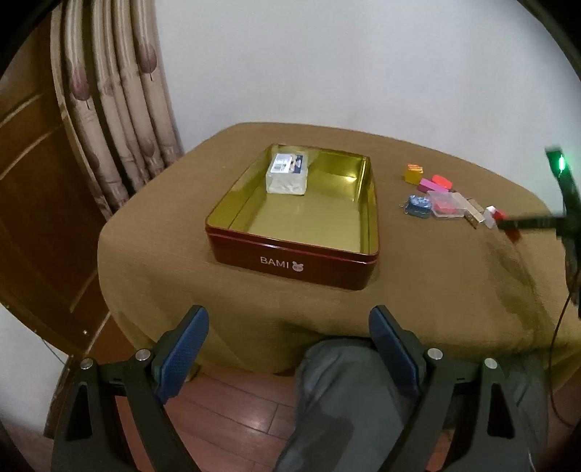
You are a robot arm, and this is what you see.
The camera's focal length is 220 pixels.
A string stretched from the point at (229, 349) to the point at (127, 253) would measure 210mm.
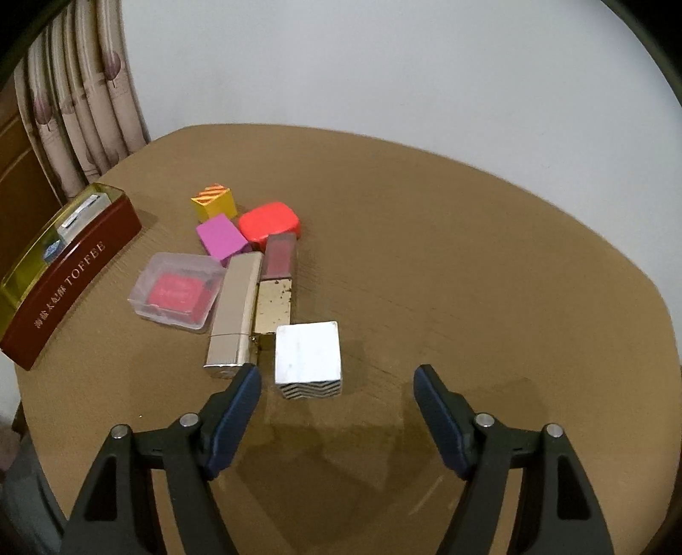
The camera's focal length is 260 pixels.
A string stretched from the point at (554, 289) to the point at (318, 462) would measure 228mm.
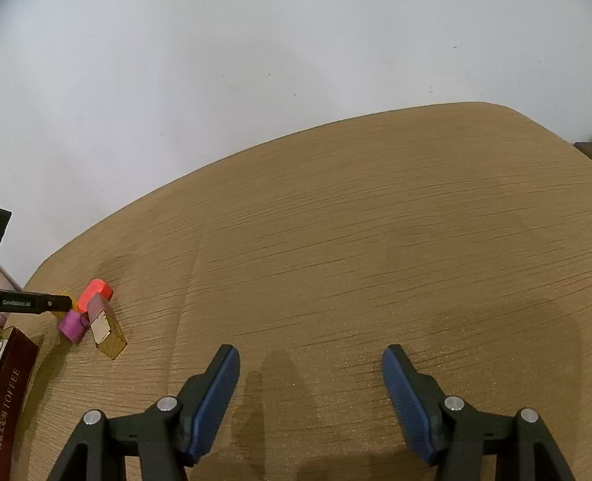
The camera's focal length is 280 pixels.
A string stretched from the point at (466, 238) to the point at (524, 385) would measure 110mm.
